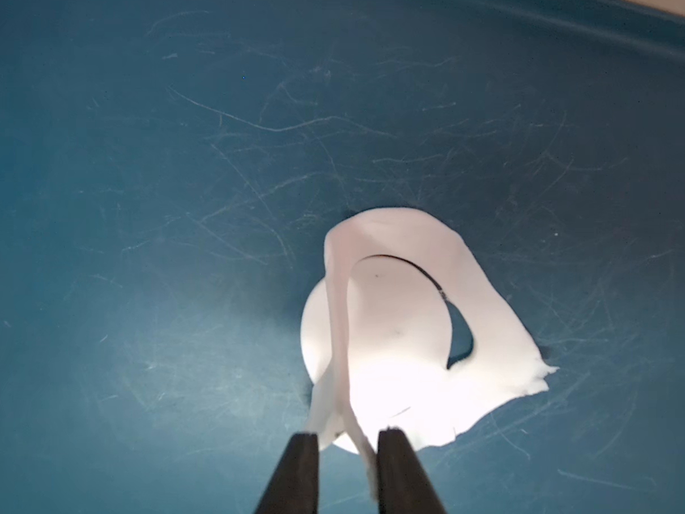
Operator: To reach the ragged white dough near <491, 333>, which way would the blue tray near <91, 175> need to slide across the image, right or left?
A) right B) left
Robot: A) right
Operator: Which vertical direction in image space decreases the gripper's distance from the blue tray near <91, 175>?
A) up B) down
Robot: A) up
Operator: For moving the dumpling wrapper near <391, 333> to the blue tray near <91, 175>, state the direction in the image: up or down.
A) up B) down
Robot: A) up
